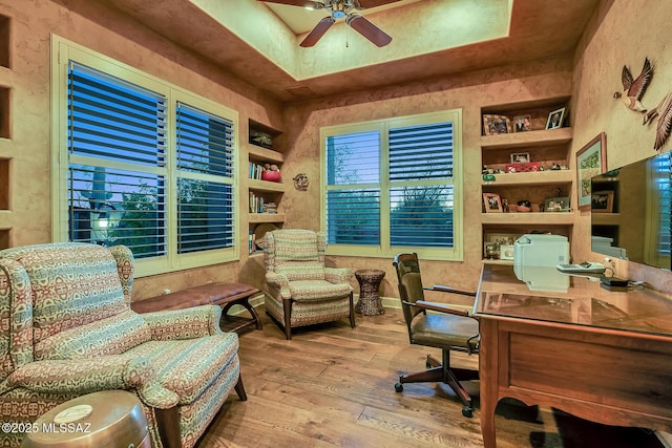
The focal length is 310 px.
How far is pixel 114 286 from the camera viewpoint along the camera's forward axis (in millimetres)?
1881

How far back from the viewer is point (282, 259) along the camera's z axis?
3.77 metres

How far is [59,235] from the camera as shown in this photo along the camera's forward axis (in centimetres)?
231

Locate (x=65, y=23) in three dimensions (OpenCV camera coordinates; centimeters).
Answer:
(-205, -152, 238)

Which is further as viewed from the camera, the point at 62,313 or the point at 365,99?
the point at 365,99

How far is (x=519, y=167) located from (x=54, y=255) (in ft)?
14.0

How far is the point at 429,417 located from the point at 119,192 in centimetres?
296

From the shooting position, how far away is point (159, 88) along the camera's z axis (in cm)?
304

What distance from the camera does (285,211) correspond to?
4.92 m

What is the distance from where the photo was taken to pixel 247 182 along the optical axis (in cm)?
415

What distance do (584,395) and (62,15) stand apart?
3.93 metres

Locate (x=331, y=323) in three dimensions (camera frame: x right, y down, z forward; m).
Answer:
(-0.05, 1.15, 3.62)

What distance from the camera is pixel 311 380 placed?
2.36 meters

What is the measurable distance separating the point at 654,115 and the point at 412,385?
88.1 inches

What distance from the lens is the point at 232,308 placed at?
154 inches

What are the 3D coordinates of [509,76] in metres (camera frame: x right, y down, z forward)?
(2.03, -1.73, 3.66)

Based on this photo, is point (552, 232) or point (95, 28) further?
point (552, 232)

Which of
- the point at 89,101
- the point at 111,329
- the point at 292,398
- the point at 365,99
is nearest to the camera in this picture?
the point at 111,329

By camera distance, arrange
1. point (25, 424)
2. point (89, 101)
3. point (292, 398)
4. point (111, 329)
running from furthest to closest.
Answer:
point (89, 101)
point (292, 398)
point (111, 329)
point (25, 424)

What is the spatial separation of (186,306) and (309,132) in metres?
3.11

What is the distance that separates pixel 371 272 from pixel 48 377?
3094 millimetres

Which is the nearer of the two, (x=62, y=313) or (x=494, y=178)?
(x=62, y=313)

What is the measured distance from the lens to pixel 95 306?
173 cm
